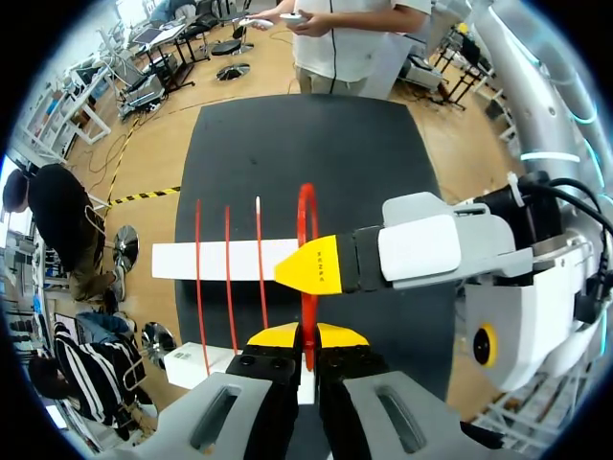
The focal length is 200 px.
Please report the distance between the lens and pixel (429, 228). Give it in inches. Approx. 2.5 inches
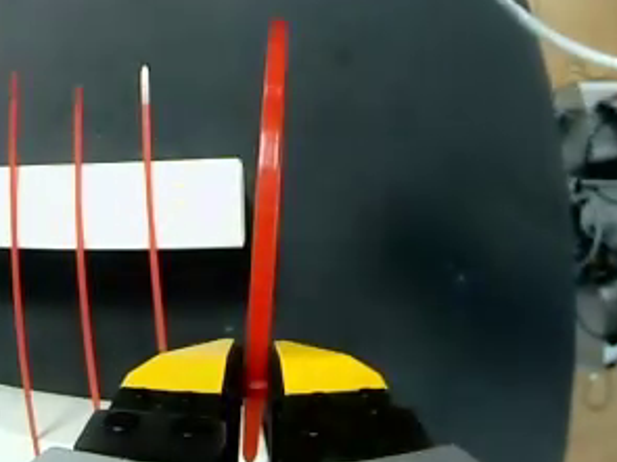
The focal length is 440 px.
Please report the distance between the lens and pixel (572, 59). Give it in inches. Approx. 56.2 inches
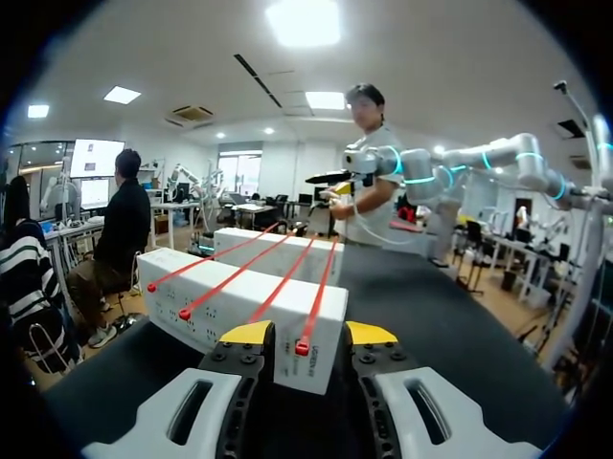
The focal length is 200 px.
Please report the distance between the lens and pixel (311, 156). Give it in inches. Approx. 190.9 inches
